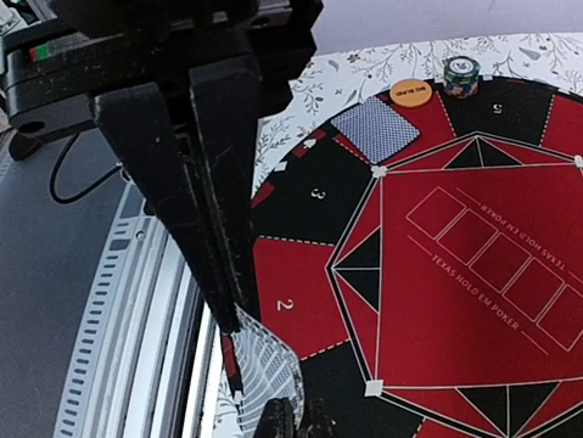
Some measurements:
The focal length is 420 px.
Point <391, 62> sits 0.490 m from the camera.
From where the picture was taken, point <61, 187> is about 0.542 m away.
Point <105, 99> has a depth from the camera of 0.094 m.
In this image, point <217, 405> is behind point <459, 413> by roughly 0.056 m.
